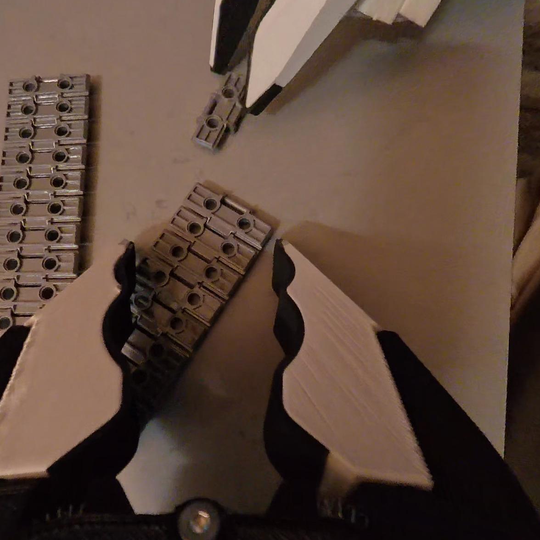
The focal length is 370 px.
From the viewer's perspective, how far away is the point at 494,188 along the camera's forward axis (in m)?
0.174

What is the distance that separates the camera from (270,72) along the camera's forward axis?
0.457 ft

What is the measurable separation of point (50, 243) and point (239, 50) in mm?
125

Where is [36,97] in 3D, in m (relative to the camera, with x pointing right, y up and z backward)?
(-0.107, 0.079, -0.155)

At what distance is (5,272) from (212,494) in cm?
11.7

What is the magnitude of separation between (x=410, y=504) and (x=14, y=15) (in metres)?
0.252

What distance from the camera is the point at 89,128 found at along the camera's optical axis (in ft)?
0.532

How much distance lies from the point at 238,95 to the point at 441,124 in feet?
0.293

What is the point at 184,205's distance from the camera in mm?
150

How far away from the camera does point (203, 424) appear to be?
0.439 feet

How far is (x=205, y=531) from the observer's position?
0.051 meters

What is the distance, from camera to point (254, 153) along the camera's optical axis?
0.550ft

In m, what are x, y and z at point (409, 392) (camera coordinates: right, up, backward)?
(0.028, -0.026, -0.082)

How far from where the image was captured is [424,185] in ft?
0.563

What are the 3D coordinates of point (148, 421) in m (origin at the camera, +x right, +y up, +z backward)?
(-0.047, -0.057, -0.130)

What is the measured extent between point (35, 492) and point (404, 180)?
16.7cm

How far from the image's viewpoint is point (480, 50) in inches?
7.60
